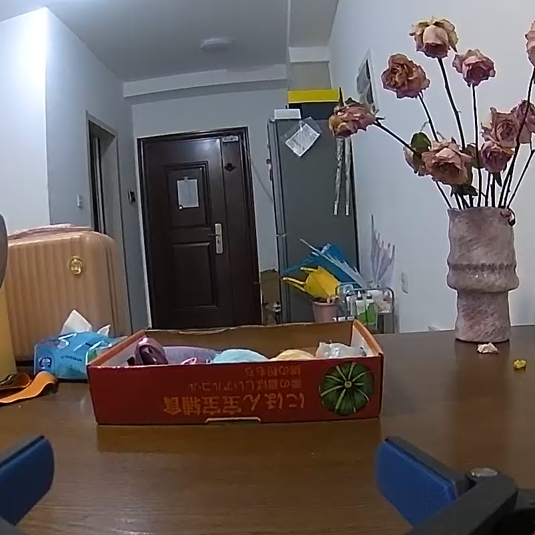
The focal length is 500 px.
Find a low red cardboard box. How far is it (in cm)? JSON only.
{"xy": [269, 391], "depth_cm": 52.2}
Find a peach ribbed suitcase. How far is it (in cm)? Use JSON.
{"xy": [61, 267], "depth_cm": 85.7}
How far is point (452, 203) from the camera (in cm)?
144.4
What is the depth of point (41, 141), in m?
2.932
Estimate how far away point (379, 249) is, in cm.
262.9
